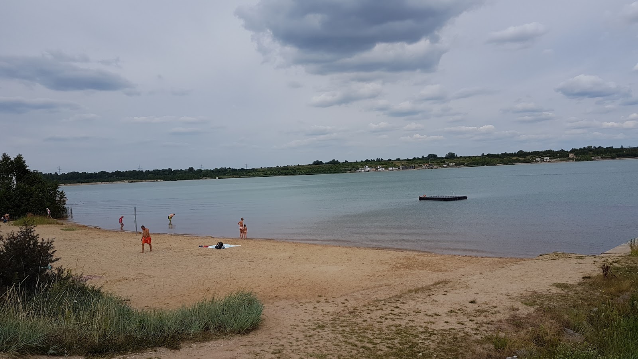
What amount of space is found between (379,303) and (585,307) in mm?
4344

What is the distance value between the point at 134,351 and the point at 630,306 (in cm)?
923

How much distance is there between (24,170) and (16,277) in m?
37.6

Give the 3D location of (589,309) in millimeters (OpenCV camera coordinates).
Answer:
(5497, 2641, 8148)

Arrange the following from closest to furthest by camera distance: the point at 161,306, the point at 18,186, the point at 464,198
the point at 161,306, the point at 18,186, the point at 464,198

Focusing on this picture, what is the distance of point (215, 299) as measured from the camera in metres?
9.82

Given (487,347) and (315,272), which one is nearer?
(487,347)

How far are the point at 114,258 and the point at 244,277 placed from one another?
7347mm

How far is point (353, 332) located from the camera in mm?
7625

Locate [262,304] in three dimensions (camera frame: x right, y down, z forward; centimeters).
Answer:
(-127, 281, 898)

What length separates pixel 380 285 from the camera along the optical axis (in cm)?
1242

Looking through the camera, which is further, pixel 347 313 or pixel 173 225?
pixel 173 225

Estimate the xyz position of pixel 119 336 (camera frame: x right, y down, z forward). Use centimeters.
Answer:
(-324, 255, 651)

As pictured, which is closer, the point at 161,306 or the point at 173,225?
the point at 161,306

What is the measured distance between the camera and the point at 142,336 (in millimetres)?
6715

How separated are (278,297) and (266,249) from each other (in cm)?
907

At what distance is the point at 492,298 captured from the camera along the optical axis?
377 inches

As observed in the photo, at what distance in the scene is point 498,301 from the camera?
929 cm

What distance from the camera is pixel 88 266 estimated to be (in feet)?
50.5

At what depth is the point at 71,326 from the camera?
6473mm

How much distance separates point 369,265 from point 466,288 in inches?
206

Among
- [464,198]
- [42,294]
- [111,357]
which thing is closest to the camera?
[111,357]

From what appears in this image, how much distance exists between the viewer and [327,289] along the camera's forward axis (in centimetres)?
1202
